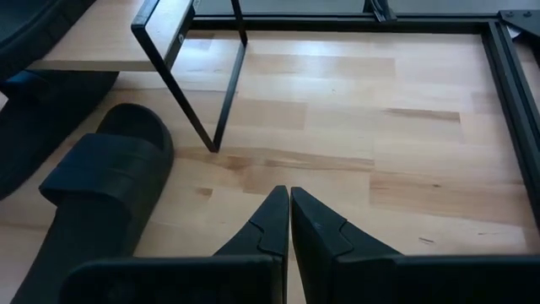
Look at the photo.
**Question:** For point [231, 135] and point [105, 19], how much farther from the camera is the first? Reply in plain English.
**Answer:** Something like 9.7 cm.

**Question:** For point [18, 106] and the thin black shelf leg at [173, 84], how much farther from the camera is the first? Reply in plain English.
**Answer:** Something like 16.4 cm.

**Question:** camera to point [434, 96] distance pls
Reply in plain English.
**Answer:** Around 34.5 cm.

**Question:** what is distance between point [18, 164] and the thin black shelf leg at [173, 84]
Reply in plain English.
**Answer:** About 26.8 cm.

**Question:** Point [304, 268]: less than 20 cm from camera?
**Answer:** Yep

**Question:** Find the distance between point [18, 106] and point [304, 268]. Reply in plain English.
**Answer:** That's roughly 49.1 cm.

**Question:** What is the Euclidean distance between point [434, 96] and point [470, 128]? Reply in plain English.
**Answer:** Around 5.6 cm.

